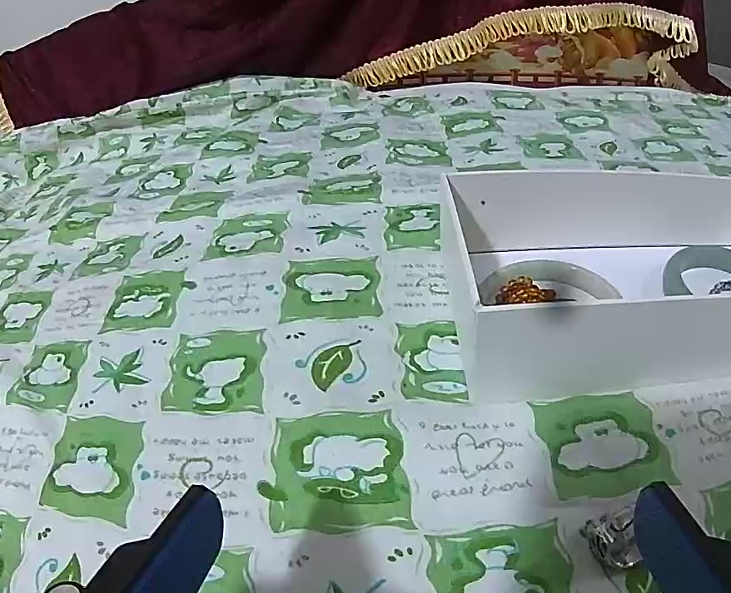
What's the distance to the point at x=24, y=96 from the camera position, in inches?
around 15.7 inches

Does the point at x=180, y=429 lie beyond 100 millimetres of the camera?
yes

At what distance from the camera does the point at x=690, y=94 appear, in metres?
around 0.426 metres

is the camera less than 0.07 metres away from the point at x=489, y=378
no

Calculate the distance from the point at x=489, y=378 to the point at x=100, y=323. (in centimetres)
around 18.4 centimetres

